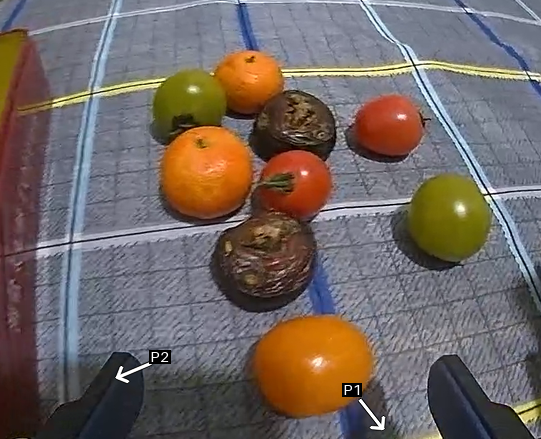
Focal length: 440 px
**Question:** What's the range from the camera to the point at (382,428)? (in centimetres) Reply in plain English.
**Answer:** About 13.8 centimetres.

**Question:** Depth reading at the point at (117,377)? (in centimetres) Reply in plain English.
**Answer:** 9.6 centimetres or so.

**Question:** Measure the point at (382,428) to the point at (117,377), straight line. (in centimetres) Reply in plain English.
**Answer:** Estimated: 9.5 centimetres.

